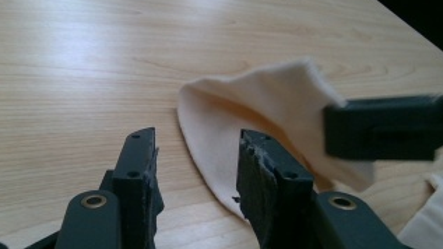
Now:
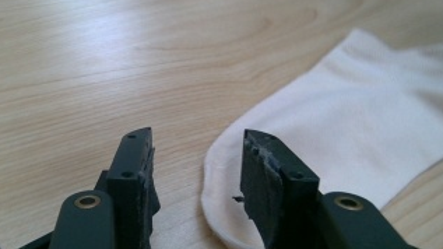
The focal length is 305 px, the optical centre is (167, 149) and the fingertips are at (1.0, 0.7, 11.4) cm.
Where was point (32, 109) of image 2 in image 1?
[30, 87]
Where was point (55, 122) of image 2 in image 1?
[50, 103]
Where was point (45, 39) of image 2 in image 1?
[49, 30]
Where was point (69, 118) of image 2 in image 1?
[65, 104]
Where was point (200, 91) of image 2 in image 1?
[184, 106]
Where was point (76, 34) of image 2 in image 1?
[78, 32]
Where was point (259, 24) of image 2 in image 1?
[239, 65]
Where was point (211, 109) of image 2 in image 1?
[192, 121]
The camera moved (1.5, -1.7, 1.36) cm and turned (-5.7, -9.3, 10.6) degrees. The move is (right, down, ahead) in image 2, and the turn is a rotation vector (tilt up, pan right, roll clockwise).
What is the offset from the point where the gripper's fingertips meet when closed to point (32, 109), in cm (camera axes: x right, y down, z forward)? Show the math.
Match in image 1: (30, 87)
Lens distortion: small
Corrected for the turn = (30, 87) rotated by (5.7, 9.3, -10.6) degrees = (72, 81)
Parallax in x = 72 − 32 = 40 px
Pixels from centre = 72 − 167 = -95 px
Depth = (focal length × move right − pixels from centre × move ahead) ÷ parallax = (305 × 1.5 − (-95) × 1.36) ÷ 40 = (457.5 − (-129.2)) ÷ 40 = 586.7 ÷ 40 = 14.7 cm
Right of the camera = (x − centre x) × depth ÷ focal length = (32 − 167) × 14.7 ÷ 305 = -6.5 cm
Down from the camera = (y − centre y) × depth ÷ focal length = (109 − 149) × 14.7 ÷ 305 = -1.9 cm
From the fingertips = (right, down, depth) − fingertips = (-6.5, -1.9, 14.7) − (1.0, 0.7, 11.4) = (-7.5, -2.6, 3.3) cm
If I closed now, would that point be between the fingertips? no
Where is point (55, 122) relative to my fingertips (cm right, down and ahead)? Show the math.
Match in image 1: (50, 103)
Lens distortion: small
Corrected for the turn = (50, 103) rotated by (5.7, 9.3, -10.6) degrees = (93, 92)
Parallax in x = 93 − 55 = 38 px
Pixels from centre = 93 − 167 = -74 px
Depth = (focal length × move right − pixels from centre × move ahead) ÷ parallax = (305 × 1.5 − (-74) × 1.36) ÷ 38 = (457.5 − (-100.64)) ÷ 38 = 558.14 ÷ 38 = 14.7 cm
Right of the camera = (x − centre x) × depth ÷ focal length = (55 − 167) × 14.7 ÷ 305 = -5.4 cm
Down from the camera = (y − centre y) × depth ÷ focal length = (122 − 149) × 14.7 ÷ 305 = -1.3 cm
From the fingertips = (right, down, depth) − fingertips = (-5.4, -1.3, 14.7) − (1.0, 0.7, 11.4) = (-6.4, -2.0, 3.3) cm
If I closed now, would that point be between the fingertips? no
